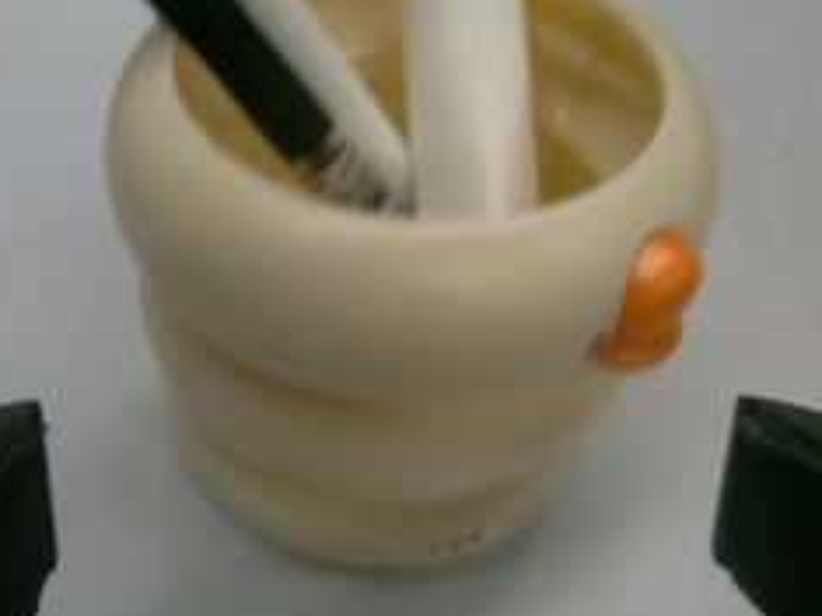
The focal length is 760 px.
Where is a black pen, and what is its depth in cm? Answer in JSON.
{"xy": [239, 57], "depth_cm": 12.3}
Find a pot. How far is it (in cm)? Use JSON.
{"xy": [404, 320], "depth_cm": 10.3}
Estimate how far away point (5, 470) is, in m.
0.081
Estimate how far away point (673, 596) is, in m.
0.174
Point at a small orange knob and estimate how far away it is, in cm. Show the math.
Pixel: (652, 295)
Opposite edges: (625, 370), (684, 239)
Span in pixels = √((684 − 625)² + (370 − 239)²) = 144 px
Physical span ≈ 2.0 cm
Depth = focal length × physical span / span in pixels = 760 × 2.0 / 144 = 10.6 cm
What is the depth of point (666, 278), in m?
0.105
